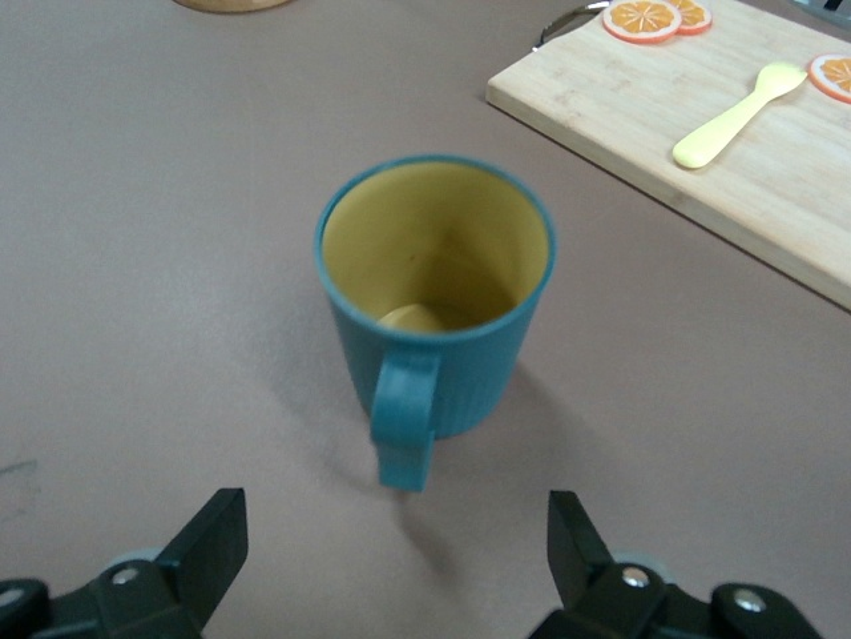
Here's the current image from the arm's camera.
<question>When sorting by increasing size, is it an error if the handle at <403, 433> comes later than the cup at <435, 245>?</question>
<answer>yes</answer>
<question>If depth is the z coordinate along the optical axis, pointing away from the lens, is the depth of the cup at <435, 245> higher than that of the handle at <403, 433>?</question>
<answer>yes</answer>
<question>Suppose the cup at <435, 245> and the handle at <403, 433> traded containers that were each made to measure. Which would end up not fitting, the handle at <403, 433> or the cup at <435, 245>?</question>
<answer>the cup</answer>
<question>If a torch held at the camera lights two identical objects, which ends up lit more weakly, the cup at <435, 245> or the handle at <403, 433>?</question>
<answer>the cup</answer>
